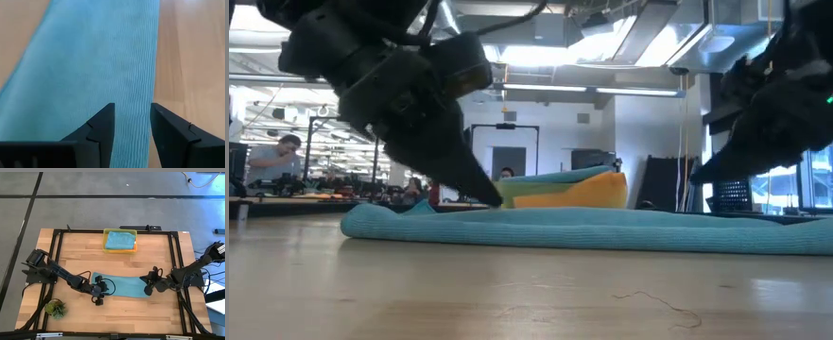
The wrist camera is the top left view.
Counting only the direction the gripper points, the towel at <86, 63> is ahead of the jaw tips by 0.07 m.
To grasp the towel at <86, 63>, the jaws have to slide left.
